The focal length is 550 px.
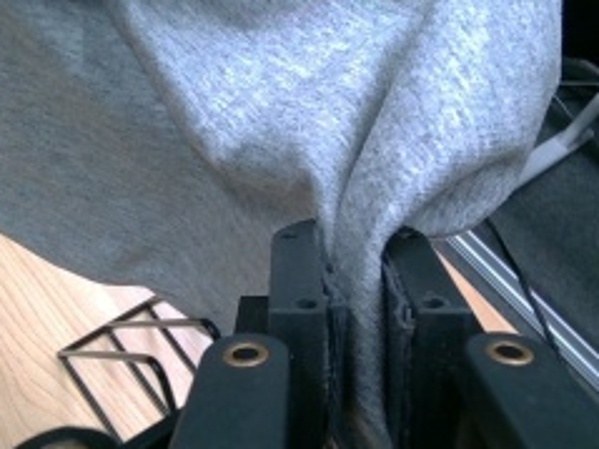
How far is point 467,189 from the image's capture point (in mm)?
101

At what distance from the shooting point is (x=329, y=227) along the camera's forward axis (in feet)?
0.313

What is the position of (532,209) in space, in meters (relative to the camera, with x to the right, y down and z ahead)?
(0.647, -0.042, 1.508)

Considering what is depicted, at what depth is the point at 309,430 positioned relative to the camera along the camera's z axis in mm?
80

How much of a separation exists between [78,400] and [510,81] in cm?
32.7

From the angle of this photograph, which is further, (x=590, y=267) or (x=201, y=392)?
(x=590, y=267)

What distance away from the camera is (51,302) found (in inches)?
14.49

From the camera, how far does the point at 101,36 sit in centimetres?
12.6

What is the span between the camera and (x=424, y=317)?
0.075 m

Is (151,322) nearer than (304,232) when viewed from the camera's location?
No

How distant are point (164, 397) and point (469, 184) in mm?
300

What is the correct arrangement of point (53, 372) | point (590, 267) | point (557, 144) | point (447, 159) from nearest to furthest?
point (447, 159)
point (53, 372)
point (590, 267)
point (557, 144)

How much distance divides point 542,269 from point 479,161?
143.2cm

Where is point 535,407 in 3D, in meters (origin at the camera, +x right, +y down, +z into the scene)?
(0.026, 0.020, 0.060)

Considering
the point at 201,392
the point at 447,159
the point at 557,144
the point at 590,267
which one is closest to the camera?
the point at 201,392

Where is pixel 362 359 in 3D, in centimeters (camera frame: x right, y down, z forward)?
(1.0, 2.2, 8.8)

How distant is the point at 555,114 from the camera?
1.753 meters

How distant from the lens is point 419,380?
0.078m

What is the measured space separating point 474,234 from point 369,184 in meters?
1.392

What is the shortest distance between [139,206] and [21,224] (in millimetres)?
48

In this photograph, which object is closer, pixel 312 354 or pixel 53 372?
pixel 312 354

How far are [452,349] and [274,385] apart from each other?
0.028m

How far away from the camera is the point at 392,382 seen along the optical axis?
0.084 meters
